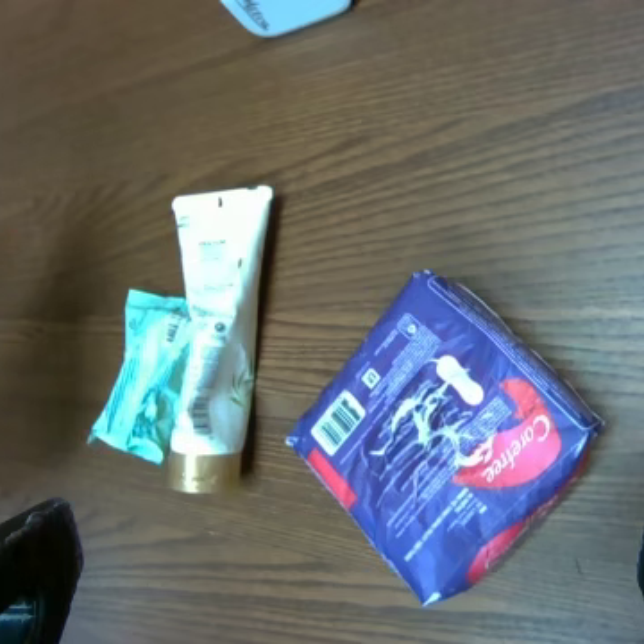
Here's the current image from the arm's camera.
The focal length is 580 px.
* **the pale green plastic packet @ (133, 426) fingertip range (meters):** 0.34
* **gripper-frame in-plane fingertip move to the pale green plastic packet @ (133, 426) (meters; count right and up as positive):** -0.15, -0.16
